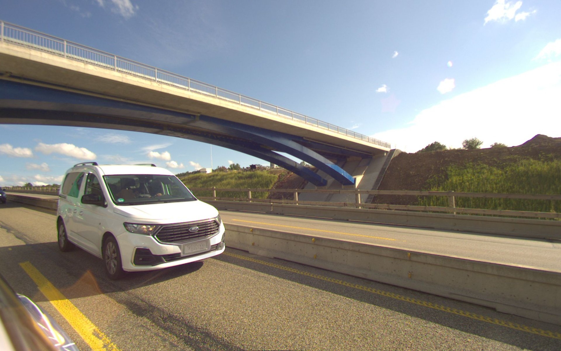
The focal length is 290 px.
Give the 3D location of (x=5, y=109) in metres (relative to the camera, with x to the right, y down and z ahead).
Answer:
(-17.65, -4.09, 18.99)

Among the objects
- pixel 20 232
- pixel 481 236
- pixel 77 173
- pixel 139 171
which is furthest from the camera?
pixel 20 232

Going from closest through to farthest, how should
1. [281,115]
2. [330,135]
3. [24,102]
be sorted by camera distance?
[24,102]
[281,115]
[330,135]

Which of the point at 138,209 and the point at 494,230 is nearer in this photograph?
the point at 138,209

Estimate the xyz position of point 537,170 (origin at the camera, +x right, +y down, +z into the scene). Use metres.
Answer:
(30.27, -0.45, 33.72)

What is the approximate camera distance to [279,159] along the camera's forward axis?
40151 mm

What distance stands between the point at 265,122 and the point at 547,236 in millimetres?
23128

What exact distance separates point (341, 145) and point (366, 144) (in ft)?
14.9

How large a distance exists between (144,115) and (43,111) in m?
6.73

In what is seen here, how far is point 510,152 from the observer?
3938 centimetres

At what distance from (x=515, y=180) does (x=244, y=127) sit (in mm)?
31739

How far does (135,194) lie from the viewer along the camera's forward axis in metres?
6.58

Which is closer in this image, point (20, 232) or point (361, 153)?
point (20, 232)

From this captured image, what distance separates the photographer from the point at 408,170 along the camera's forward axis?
146ft

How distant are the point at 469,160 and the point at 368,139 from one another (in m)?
14.0

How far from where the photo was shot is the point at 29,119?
783 inches

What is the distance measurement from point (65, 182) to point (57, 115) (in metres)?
19.1

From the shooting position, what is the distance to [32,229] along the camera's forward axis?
9.43 meters

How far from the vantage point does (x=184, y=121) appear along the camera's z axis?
2413 cm

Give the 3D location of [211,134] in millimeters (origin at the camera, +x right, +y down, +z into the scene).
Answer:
(-6971, -4219, 31501)

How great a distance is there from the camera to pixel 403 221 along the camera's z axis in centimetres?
1064

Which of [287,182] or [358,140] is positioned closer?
[358,140]

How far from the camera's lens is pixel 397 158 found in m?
48.8
